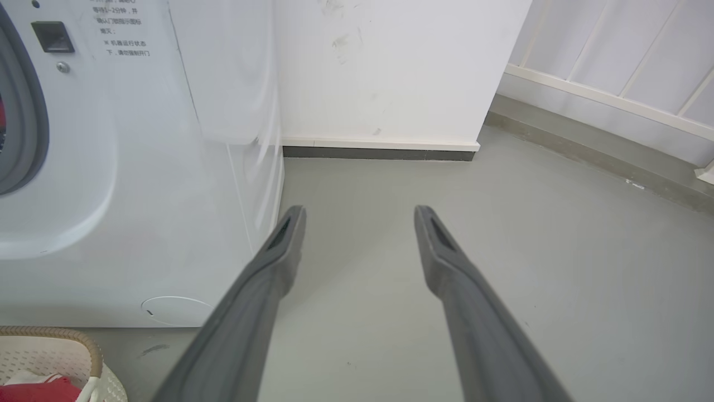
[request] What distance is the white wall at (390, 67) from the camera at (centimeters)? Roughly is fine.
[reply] 79 cm.
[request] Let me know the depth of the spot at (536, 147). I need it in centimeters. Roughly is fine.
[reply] 115 cm.
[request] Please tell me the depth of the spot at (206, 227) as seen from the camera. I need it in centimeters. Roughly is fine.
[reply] 32 cm.
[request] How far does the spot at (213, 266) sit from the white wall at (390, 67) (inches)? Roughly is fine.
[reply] 27 in.
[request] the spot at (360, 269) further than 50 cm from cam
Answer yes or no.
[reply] Yes.
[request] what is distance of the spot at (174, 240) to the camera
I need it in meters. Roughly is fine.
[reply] 0.33 m.
